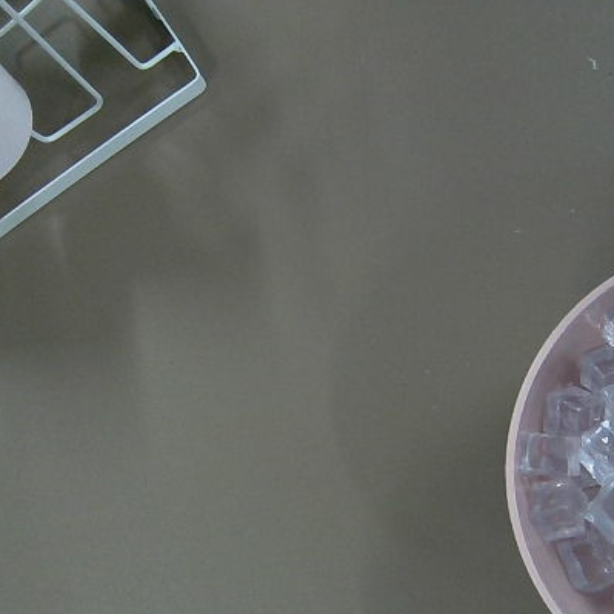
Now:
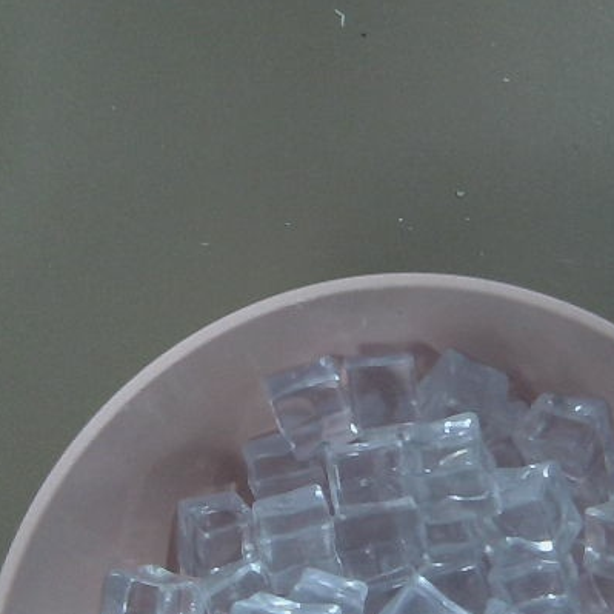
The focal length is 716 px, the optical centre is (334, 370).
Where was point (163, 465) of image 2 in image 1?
[549, 369]
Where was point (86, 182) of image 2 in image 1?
[432, 198]
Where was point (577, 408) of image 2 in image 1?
out of view
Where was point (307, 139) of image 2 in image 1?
[579, 151]
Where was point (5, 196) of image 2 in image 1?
[379, 213]
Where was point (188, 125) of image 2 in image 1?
[495, 151]
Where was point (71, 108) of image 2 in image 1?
[415, 149]
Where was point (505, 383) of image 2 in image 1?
out of view
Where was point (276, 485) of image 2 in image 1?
[611, 377]
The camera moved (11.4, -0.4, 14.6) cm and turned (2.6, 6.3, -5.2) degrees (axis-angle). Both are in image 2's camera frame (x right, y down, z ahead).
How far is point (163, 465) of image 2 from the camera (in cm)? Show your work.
In image 1: (549, 369)
Lens distortion: small
With the camera's turn undone = (549, 369) rotated by (-2.6, -6.3, 5.2) degrees = (464, 417)
Parallax in x = 464 - 163 = 301 px
Pixels from centre = 464 - 334 = 130 px
Depth = (focal length * move right - pixels from centre * move ahead) / parallax = (716 * 11.4 - 130 * 14.6) / 301 = (8162.4 - 1898) / 301 = 6264.4 / 301 = 20.8 cm
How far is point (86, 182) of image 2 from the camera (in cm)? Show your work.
In image 1: (432, 198)
Lens distortion: small
With the camera's turn undone = (432, 198) rotated by (-2.6, -6.3, 5.2) degrees = (366, 239)
Parallax in x = 366 - 86 = 280 px
Pixels from centre = 366 - 334 = 32 px
Depth = (focal length * move right - pixels from centre * move ahead) / parallax = (716 * 11.4 - 32 * 14.6) / 280 = (8162.4 - 467.2) / 280 = 7695.2 / 280 = 27.5 cm
